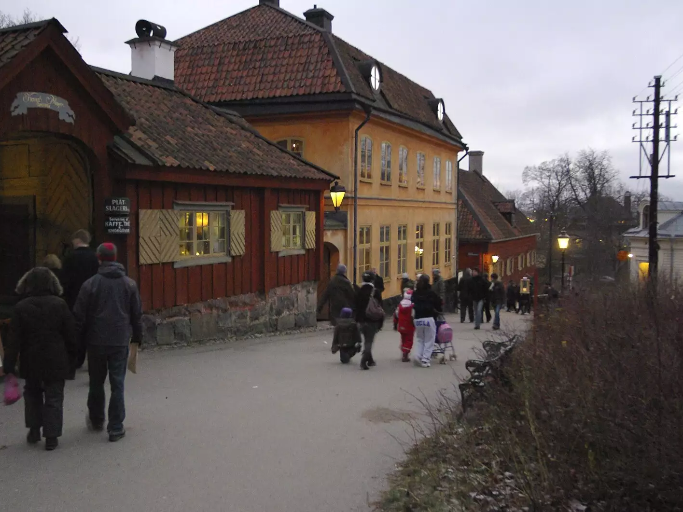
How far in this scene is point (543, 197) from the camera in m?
71.4

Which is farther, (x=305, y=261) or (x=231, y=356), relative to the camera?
(x=305, y=261)

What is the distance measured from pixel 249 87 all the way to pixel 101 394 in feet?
59.2

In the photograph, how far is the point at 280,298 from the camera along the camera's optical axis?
16392 mm

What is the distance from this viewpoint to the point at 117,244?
11.4 meters

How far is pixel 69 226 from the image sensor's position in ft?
39.3

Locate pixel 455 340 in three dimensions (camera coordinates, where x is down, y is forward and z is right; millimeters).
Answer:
(1923, 16179, 2588)

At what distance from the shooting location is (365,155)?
24.1 m

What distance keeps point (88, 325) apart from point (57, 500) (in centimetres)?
181

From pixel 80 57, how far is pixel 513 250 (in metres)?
43.1

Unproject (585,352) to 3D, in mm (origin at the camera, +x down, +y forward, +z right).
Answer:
(886, 6557, 2225)

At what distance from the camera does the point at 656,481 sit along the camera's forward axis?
425 cm

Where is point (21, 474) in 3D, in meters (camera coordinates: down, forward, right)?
(1.75, 5.64, -2.56)

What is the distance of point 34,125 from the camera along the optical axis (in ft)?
31.8

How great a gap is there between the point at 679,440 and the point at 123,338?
4662 mm

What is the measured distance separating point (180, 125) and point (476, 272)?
910 cm

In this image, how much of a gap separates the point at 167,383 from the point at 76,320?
2.83 m

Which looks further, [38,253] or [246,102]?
[246,102]

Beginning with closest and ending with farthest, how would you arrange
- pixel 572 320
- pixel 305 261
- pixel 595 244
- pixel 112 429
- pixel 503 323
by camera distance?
pixel 112 429, pixel 572 320, pixel 305 261, pixel 503 323, pixel 595 244

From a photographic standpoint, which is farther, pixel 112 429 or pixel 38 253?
pixel 38 253

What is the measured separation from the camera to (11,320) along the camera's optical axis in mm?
6045

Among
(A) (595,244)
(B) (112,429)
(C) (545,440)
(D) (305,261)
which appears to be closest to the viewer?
(C) (545,440)

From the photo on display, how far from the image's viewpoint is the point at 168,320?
12.5 meters
